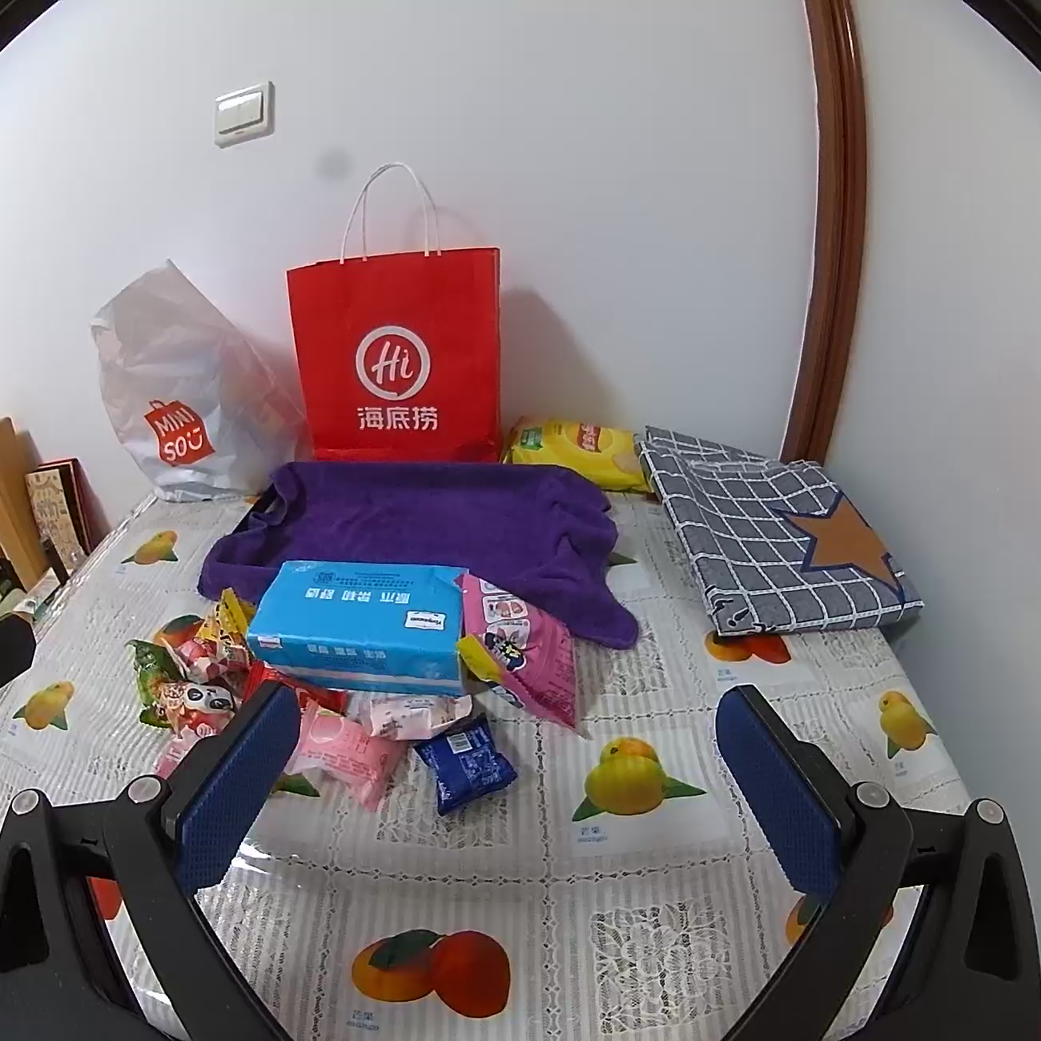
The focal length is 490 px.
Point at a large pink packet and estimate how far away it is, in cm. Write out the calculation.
Location: (528, 645)
Edges: (500, 685), (540, 609)
Size in pixels = sqrt((540 - 500)^2 + (685 - 609)^2) = 86 px
Physical size ≈ 5.6 cm
Depth = focal length * physical size / size in pixels = 490 * 5.6 / 86 = 31.9 cm
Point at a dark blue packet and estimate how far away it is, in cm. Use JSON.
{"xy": [465, 761], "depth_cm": 27.6}
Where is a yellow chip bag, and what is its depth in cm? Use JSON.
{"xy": [603, 453], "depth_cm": 58.1}
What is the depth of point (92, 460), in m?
0.664
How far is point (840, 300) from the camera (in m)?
0.500
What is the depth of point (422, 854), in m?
0.239
